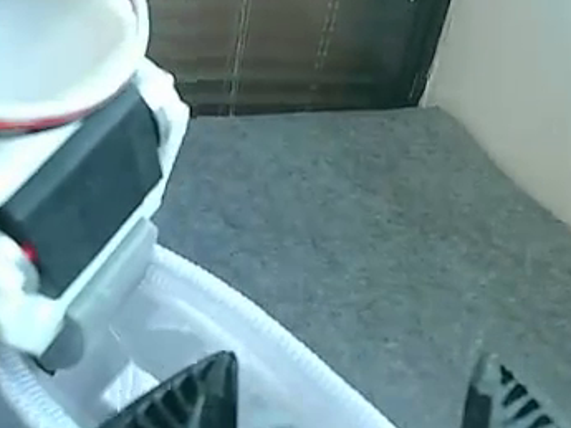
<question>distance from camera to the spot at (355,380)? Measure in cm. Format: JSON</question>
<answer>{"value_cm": 39.8}</answer>
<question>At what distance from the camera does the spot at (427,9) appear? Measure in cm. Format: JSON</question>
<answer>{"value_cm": 70.4}</answer>
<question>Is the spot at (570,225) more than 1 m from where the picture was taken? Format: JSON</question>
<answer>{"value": false}</answer>
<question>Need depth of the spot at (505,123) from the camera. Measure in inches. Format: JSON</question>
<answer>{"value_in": 25.7}</answer>
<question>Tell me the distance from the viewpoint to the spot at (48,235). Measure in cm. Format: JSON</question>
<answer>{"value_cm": 11.6}</answer>
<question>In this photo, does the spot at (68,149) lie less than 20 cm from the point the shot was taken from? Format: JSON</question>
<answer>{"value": true}</answer>
